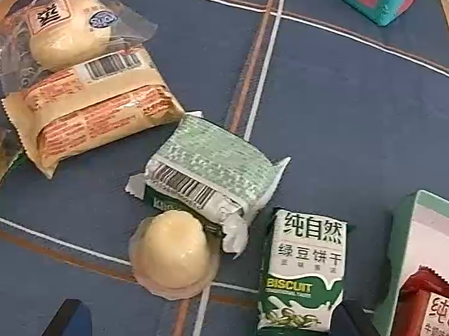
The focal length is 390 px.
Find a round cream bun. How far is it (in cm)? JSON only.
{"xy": [174, 254], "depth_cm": 17.7}
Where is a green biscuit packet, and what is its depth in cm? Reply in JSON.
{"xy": [302, 276], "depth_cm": 18.6}
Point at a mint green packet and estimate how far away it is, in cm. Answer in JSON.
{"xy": [211, 169], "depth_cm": 20.5}
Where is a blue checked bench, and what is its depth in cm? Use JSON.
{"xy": [369, 99], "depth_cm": 26.9}
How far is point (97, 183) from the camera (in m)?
0.222
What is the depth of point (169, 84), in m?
0.255
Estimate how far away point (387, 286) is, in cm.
19.8
